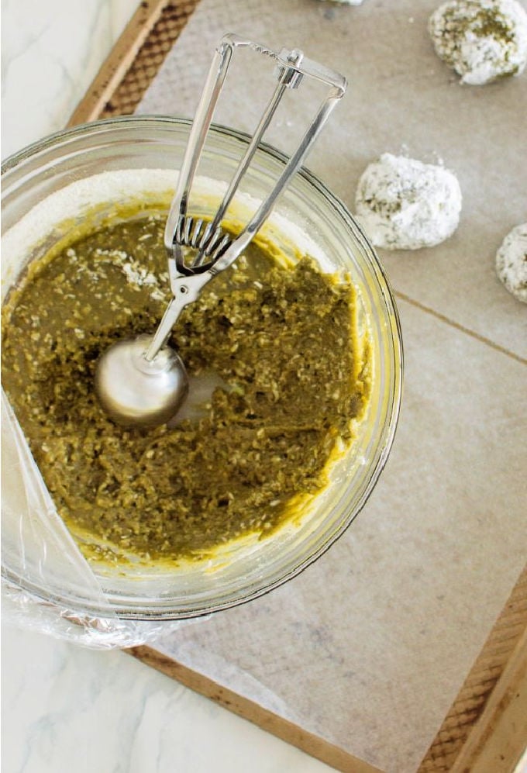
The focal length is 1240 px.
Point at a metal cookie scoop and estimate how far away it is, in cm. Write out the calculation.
Position in the image: (201, 245)
Edge pixels: (120, 422), (287, 53)
Apparent size = sqrt((287 - 120)**2 + (422 - 53)**2) = 405 px
Actual size ~ 18.5 cm
Depth = focal length * actual size / apparent size = 1240 * 18.5 / 405 = 56.6 cm
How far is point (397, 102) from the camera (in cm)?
67.2
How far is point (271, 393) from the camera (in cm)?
62.1
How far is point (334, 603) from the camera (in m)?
0.652
